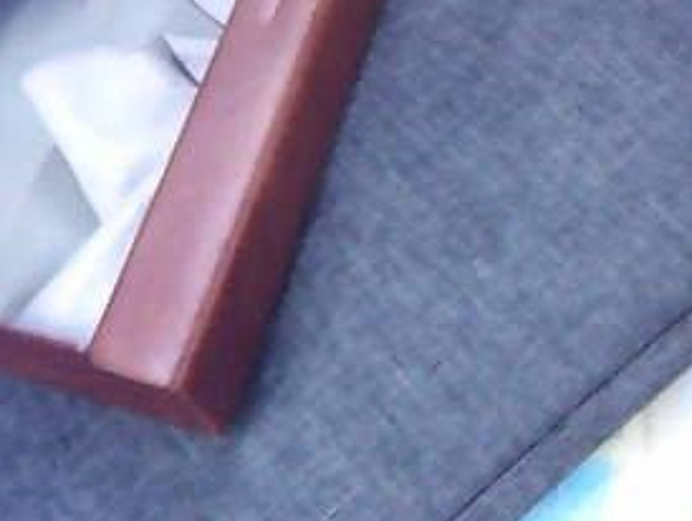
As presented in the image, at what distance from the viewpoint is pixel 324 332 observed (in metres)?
0.236

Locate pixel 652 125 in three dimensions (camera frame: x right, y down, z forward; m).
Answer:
(0.065, -0.029, 0.248)

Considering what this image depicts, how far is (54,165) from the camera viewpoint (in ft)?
0.851

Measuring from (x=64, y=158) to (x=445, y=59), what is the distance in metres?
0.090

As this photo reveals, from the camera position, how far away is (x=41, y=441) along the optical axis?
0.774 ft

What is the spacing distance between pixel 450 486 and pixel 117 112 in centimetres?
10.0

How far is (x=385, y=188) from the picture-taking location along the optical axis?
0.246 m

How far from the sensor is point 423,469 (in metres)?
0.227

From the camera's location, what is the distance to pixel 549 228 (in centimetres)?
24.1

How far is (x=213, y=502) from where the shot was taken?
229 mm

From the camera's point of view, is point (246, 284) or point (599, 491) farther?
point (599, 491)

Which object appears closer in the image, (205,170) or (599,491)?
(205,170)

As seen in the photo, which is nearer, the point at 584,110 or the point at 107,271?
the point at 107,271

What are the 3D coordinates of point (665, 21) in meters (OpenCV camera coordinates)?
(0.071, -0.053, 0.258)

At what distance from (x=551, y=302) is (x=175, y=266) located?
3.02 inches

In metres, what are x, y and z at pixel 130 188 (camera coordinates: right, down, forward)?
(-0.043, -0.014, 0.229)

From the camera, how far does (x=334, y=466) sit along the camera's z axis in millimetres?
229

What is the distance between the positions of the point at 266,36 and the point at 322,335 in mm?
61

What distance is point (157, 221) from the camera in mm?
213

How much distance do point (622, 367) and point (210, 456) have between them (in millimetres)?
82

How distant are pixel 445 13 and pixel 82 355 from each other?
4.57 inches
